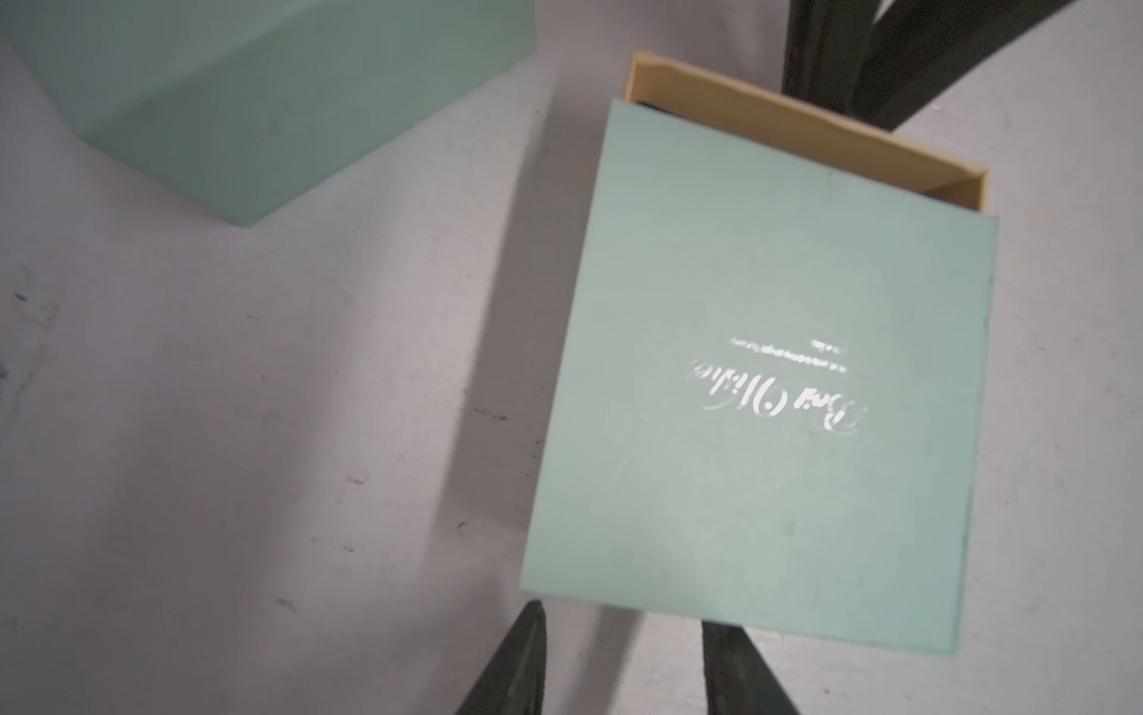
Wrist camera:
I'm wondering whether the jewelry box at (760, 496) is less wide than 0.2 m.
Yes
Tell me the distance from the viewpoint to the jewelry box at (760, 496). Measure in m. No need to be exact. Leave out the unit.
0.08
